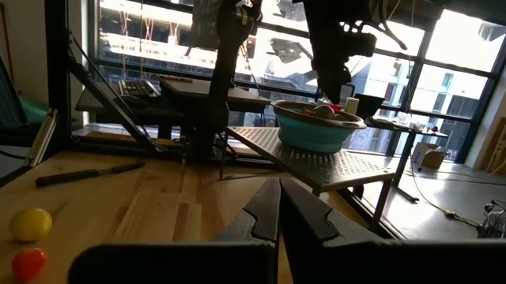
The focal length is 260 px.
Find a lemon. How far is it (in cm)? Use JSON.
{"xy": [30, 225], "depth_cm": 34.5}
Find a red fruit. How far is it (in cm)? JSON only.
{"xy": [28, 260], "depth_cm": 29.9}
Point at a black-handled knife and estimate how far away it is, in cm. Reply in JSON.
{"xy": [71, 177], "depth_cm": 52.2}
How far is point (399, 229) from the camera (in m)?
2.191
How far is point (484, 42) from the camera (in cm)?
387.0
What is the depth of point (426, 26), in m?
3.683
